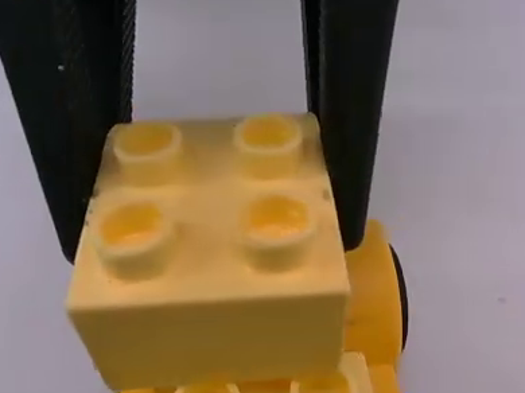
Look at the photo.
**Question:** how wide is the brick, more than 5cm? True or false?
**Answer:** false

